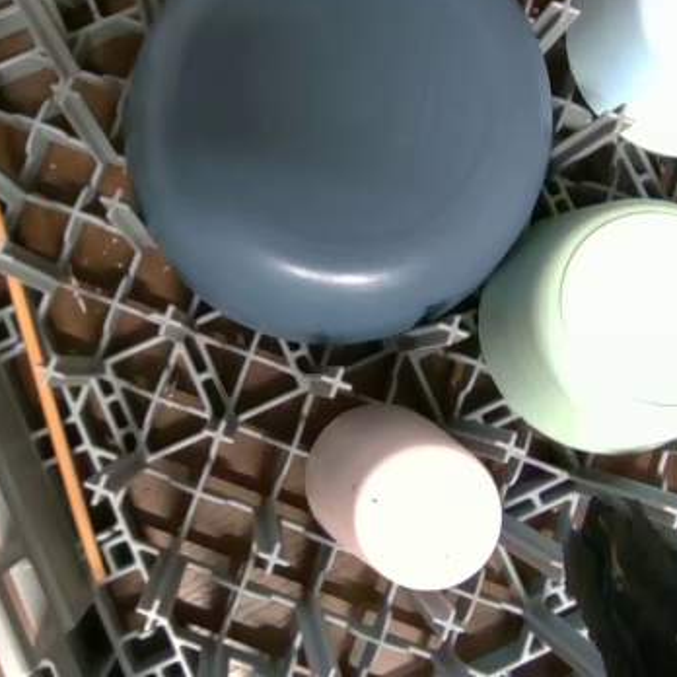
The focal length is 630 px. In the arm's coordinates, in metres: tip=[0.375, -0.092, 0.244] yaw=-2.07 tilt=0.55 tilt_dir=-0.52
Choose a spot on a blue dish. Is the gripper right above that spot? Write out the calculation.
Blue dish: pixel (339, 115)
Spot straight below the gripper: (250, 443)
Offset right in the picture ≈ 0.035 m
Offset up in the picture ≈ 0.136 m
Picture right, in the arm's axes = (cos(yaw), sin(yaw)) = (cos(-2.07), sin(-2.07)) = (-0.479, -0.878)
Picture up, in the arm's axes = (-sin(yaw), cos(yaw)) = (0.878, -0.479)
Move = offset right · picture right + offset up · picture up = 0.035 · (-0.479, -0.878) + 0.136 · (0.878, -0.479) = (0.103, -0.096) m
New position = tip + move = (0.375, -0.092) + (0.103, -0.096) = (0.478, -0.188) m
Length of the move = √(0.103² + (-0.096)²) = 0.141 m
Lined up (within 0.02 m)? 0.141 ≥ 0.02, so no
